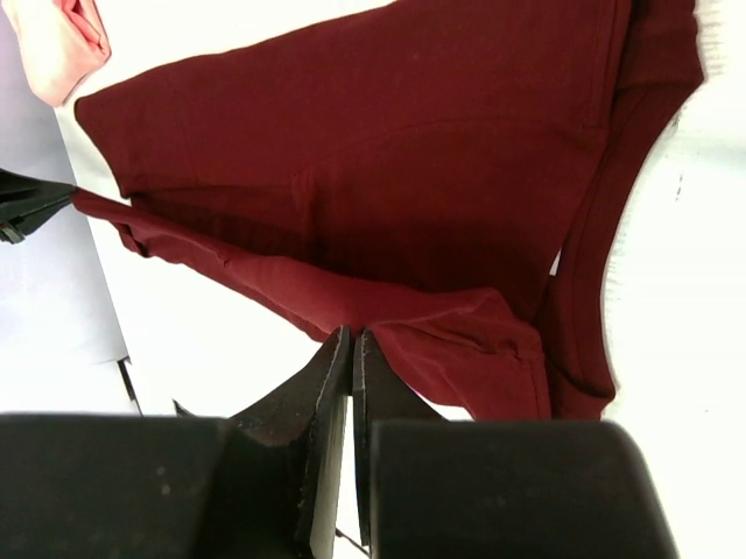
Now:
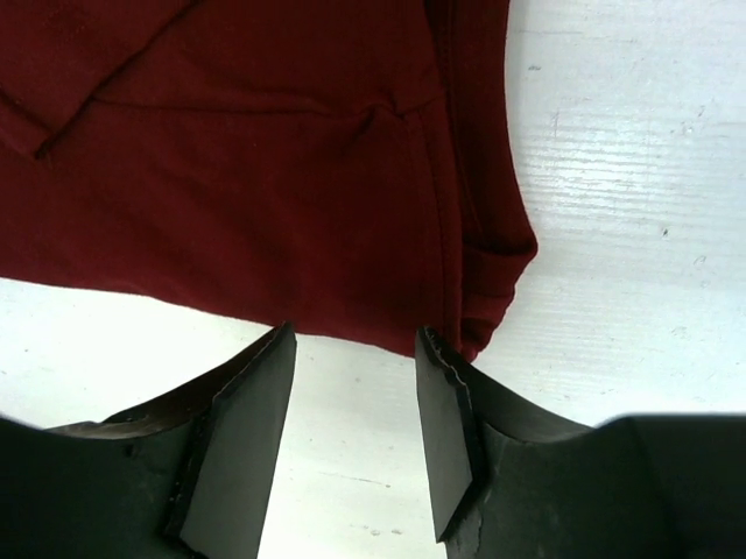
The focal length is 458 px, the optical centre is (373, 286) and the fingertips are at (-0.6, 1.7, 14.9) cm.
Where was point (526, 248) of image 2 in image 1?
[606, 395]
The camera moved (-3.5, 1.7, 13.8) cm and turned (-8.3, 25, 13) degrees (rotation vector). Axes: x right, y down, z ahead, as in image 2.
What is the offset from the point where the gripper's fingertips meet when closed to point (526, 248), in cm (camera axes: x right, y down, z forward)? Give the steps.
In image 1: (606, 395)
Lens distortion: small
With the camera's turn undone = (606, 395) rotated by (8.3, -25, -13) degrees = (397, 291)
Parallax in x = 397 - 526 = -129 px
Pixels from centre = 397 - 373 = 24 px
Depth = (focal length · move right - pixels from centre · move ahead) / parallax = (458 · (-3.5) - 24 · 13.8) / (-129) = (-1603 - 331.2) / (-129) = -1934.2 / (-129) = 15.0 cm
Right of the camera = (x - centre x) · depth / focal length = (526 - 373) · 15.0 / 458 = 5.0 cm
Down from the camera = (y - centre y) · depth / focal length = (248 - 286) · 15.0 / 458 = -1.2 cm
From the fingertips = (right, down, depth) - fingertips = (5.0, -1.2, 15.0) - (-0.6, 1.7, 14.9) = (5.6, -2.9, 0.1) cm
Would the fingertips close on that exact spot? no
